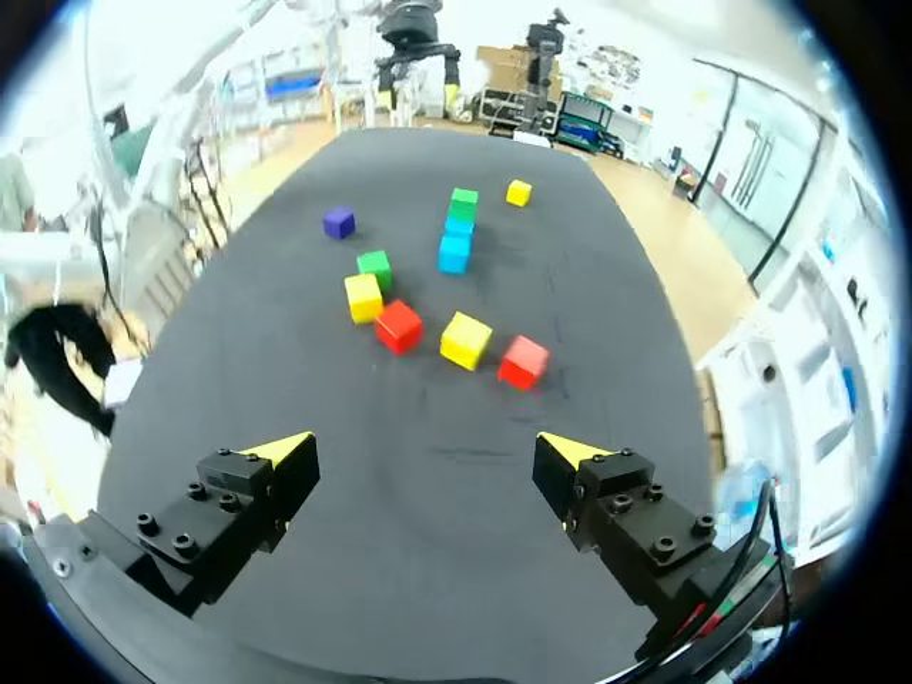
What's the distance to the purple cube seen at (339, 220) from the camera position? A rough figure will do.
Roughly 34 cm.
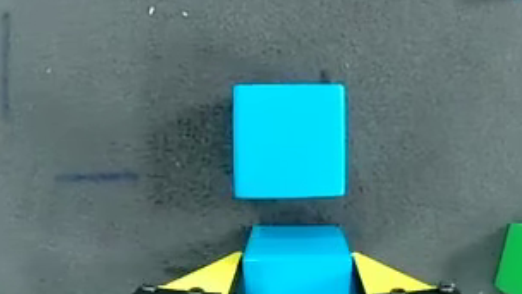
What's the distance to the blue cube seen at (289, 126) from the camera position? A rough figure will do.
Roughly 10 cm.
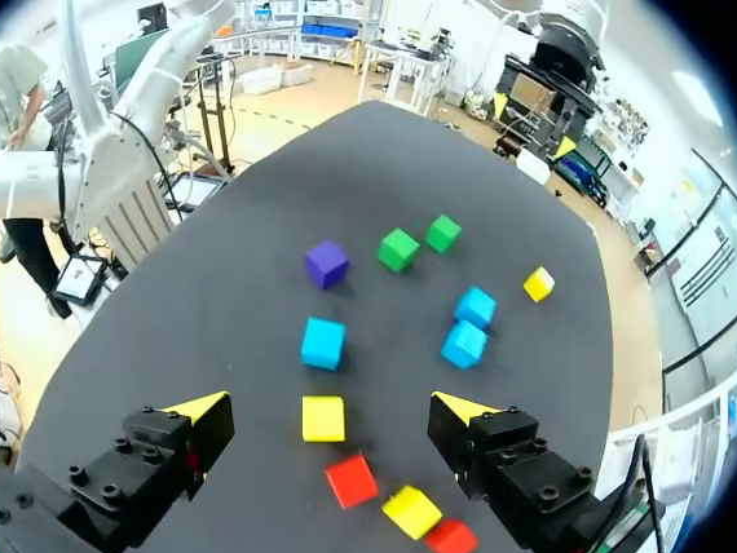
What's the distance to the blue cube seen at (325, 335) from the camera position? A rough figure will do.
Roughly 21 cm.
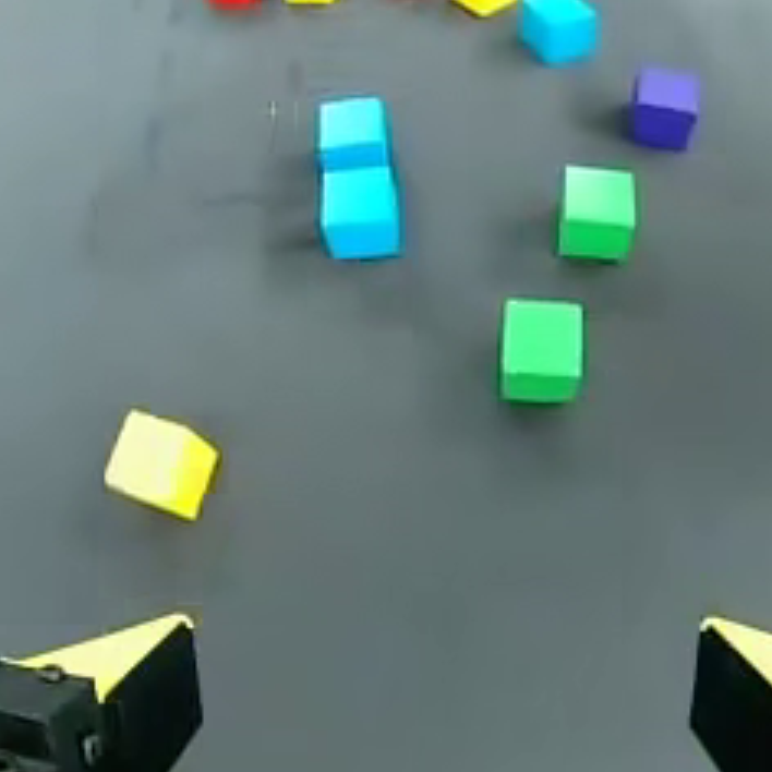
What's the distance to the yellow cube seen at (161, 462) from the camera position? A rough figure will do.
Roughly 25 cm.
